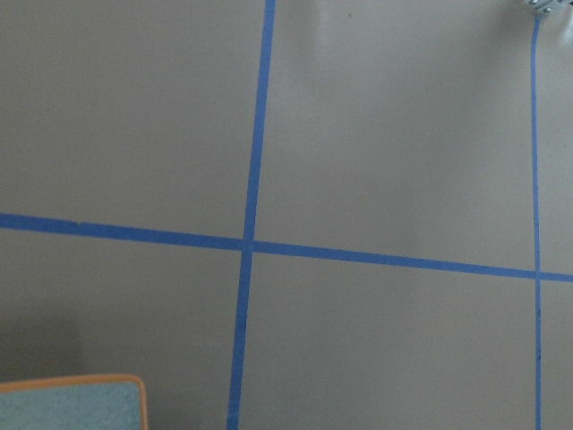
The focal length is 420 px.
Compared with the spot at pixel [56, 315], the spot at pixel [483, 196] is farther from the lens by 8.3 inches.
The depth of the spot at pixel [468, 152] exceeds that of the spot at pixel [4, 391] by 10.6 inches.
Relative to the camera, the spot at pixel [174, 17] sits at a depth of 13.8 inches.
